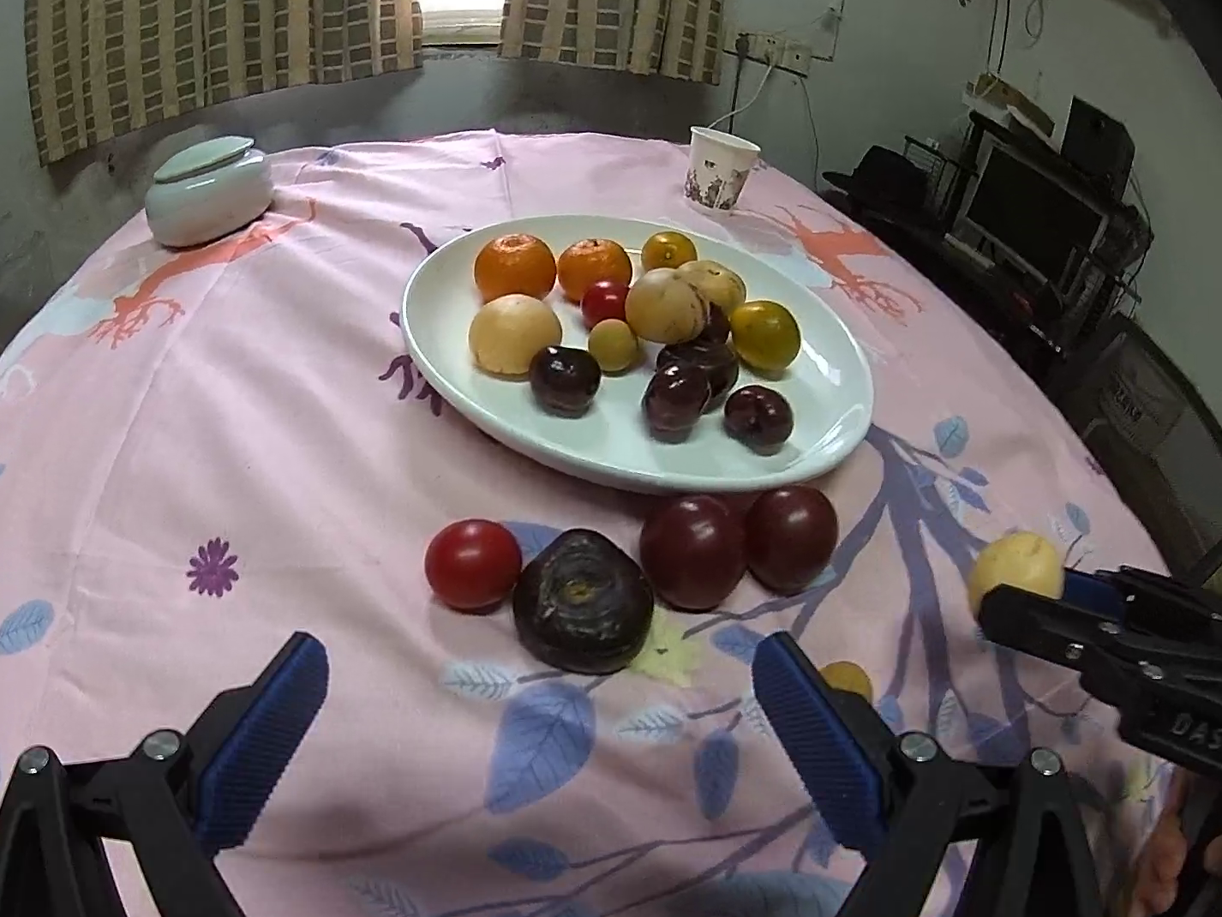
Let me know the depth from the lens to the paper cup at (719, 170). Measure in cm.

Roughly 42.2 cm.

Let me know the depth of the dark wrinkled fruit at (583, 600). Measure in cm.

Roughly 16.4 cm.

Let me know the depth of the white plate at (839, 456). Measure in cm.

Roughly 19.7 cm.

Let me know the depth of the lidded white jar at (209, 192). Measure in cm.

Roughly 35.9 cm.

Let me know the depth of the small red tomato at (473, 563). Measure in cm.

Roughly 16.6 cm.

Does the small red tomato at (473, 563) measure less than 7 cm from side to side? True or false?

True.

